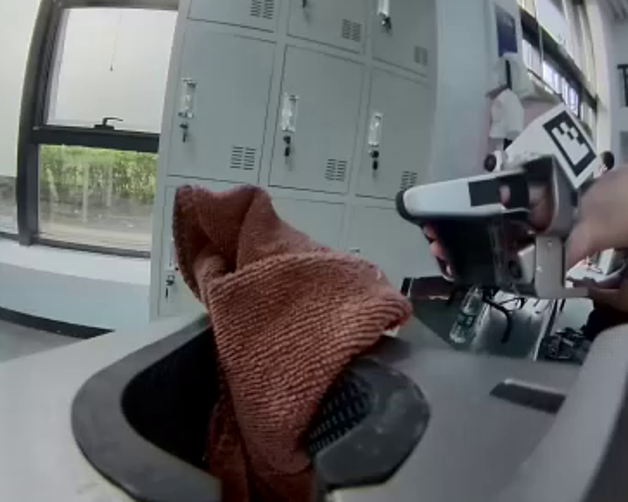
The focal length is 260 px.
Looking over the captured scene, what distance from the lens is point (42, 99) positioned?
0.698 meters

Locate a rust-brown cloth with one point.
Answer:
[275, 338]

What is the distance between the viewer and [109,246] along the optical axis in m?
1.082

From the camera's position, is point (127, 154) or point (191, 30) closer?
point (191, 30)

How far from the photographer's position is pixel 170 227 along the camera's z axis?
2.026 ft

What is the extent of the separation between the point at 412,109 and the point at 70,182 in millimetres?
1623

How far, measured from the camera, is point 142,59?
0.889m

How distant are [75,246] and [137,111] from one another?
80.2cm

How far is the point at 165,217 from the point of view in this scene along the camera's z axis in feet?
1.979

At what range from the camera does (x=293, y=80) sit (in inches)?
24.56

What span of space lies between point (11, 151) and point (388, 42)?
75.99 inches

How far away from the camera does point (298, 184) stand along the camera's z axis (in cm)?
73.0

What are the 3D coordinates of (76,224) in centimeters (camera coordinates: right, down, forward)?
(-124.9, -8.3, 103.1)

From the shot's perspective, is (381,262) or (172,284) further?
(381,262)

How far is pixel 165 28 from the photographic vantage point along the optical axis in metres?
0.872

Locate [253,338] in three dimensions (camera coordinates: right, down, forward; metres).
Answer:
(-0.018, 0.028, 0.081)

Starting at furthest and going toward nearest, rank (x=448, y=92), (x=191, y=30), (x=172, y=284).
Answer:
1. (x=448, y=92)
2. (x=172, y=284)
3. (x=191, y=30)

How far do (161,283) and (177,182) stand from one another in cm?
29.6
